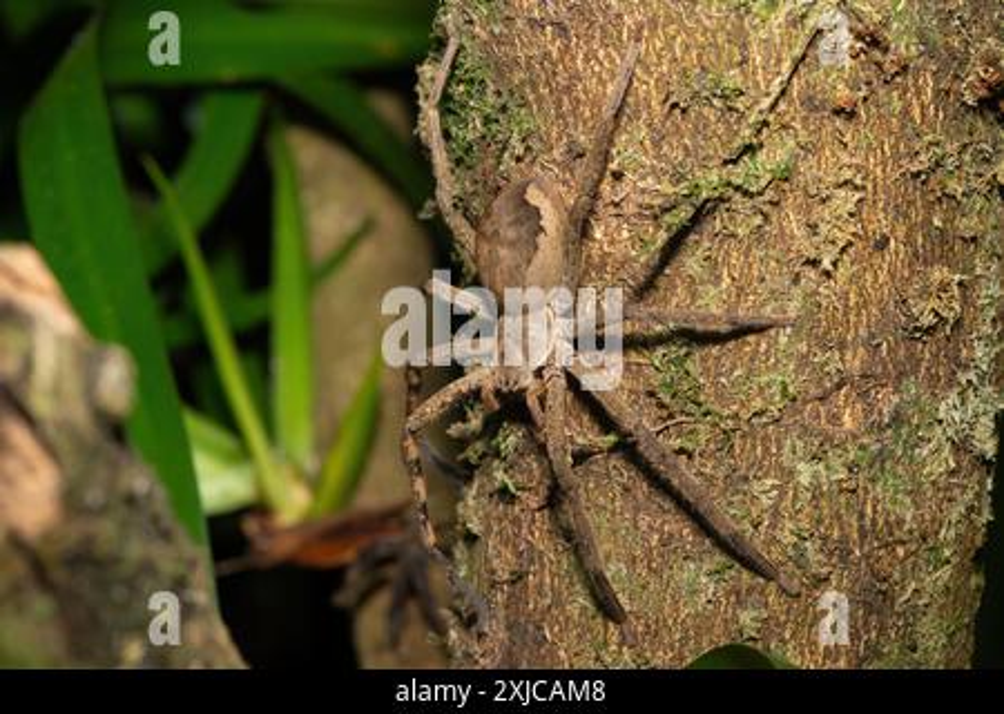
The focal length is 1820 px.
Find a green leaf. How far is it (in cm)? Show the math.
Pixel: (103, 255)
Endpoints: (50, 76), (201, 541)
Span in the image = sqrt((201 - 50)^2 + (541 - 76)^2) = 489 px
Actual span ≈ 9.9 cm
Distance from the camera = focal length * actual span / span in the image = 1820 * 9.9 / 489 = 36.8 cm
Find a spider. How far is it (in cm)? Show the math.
Pixel: (545, 391)
Endpoints: (451, 34), (625, 619)
Span in the image = sqrt((625 - 451)^2 + (619 - 34)^2) = 610 px
Actual span ≈ 10.1 cm
Distance from the camera = focal length * actual span / span in the image = 1820 * 10.1 / 610 = 30.1 cm
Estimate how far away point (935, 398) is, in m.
0.295
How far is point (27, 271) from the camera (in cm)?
23.5
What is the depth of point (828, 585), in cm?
29.4
